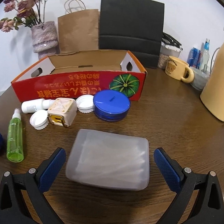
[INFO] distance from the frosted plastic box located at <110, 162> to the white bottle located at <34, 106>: 189 millimeters
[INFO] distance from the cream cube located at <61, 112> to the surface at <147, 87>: 232 millimeters
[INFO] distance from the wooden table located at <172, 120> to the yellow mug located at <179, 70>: 266 millimeters
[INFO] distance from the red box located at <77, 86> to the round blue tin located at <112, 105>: 83 millimeters
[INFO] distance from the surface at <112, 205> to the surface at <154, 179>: 65 millimeters
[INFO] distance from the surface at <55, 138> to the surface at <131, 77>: 171 millimeters
